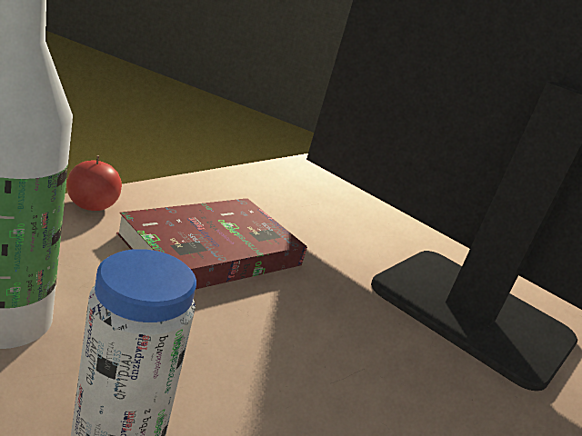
estimated depth of the book seen at (215, 239) - 0.638 m.
spatial distance the spot at (157, 421) to the jar seen at (134, 344) - 0.072 m.
foreground pick, the jar seen at (134, 344) vs the monitor seen at (469, 163) - The jar.
nearer to lens (the spot at (398, 185) / the spot at (157, 421)) - The spot at (157, 421).
